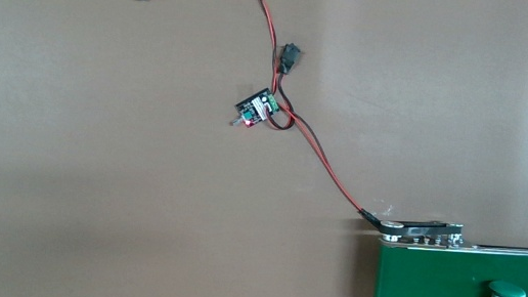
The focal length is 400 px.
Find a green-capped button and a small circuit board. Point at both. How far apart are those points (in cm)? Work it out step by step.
Green-capped button: at (506, 290), depth ≈ 50.1 cm
Small circuit board: at (260, 105), depth ≈ 52.8 cm
Gap in the image plane ≈ 39.2 cm
Depth gap = 52.8 − 50.1 = 2.7 cm
Straight-line distance = √(gap in the image plane² + depth gap²) = √(39.2² + 2.7²) = 39.3 cm
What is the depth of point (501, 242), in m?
0.573
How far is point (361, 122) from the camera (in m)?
0.545
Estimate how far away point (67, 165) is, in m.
0.539
